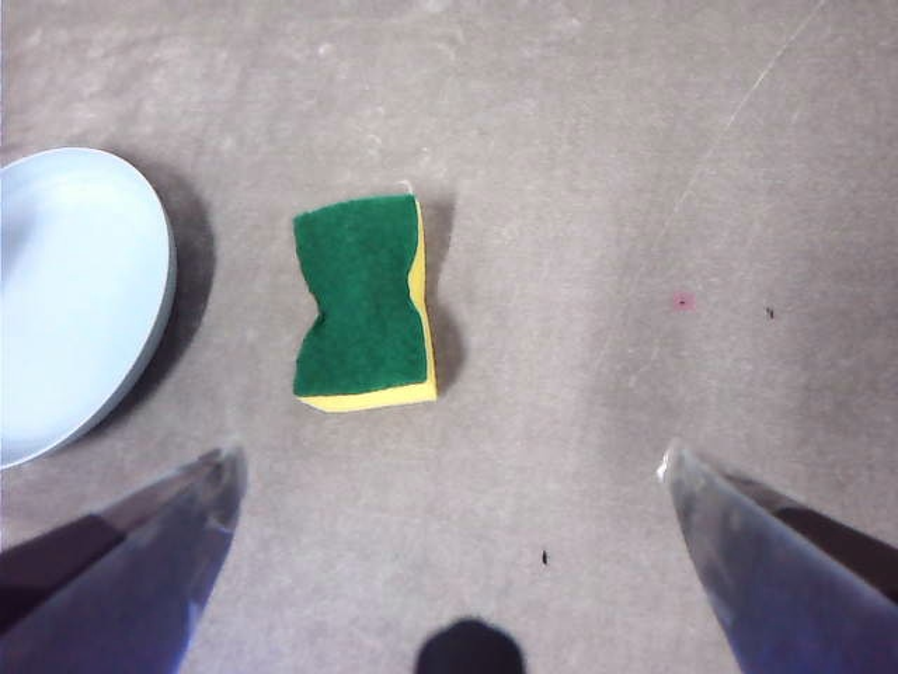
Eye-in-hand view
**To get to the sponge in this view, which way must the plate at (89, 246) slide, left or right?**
right

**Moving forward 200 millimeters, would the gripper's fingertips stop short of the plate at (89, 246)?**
yes

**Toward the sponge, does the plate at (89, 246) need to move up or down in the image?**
down

